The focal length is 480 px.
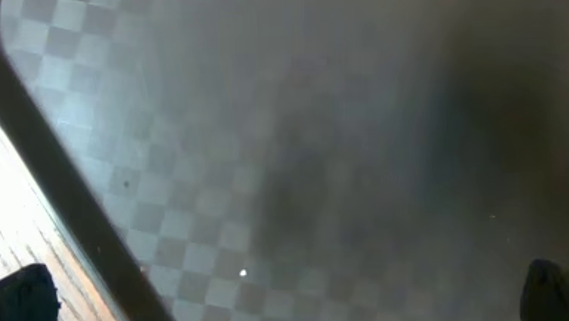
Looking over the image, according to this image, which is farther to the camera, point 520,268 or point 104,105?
point 520,268

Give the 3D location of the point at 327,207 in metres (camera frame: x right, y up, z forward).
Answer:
(0.019, -0.020, 0.213)

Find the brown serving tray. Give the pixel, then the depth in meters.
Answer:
(325, 86), 0.209 meters

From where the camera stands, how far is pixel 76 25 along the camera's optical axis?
0.191 meters

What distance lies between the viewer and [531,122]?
0.225 m

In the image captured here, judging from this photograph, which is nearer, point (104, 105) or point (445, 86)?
point (104, 105)

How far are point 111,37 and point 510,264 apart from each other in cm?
20.5

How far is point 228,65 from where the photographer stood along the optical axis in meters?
0.202

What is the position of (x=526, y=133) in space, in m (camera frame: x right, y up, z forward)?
(0.113, 0.013, 0.225)

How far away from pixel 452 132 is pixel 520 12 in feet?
0.215

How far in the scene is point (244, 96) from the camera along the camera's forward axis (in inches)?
8.04

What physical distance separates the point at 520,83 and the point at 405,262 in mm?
99

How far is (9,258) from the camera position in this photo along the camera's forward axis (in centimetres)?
19.8

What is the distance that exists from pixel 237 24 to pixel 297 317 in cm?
13.0

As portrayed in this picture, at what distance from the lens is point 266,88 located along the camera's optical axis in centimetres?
20.5

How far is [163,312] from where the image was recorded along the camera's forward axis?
0.671 feet

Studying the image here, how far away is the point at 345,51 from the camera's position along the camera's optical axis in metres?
0.209
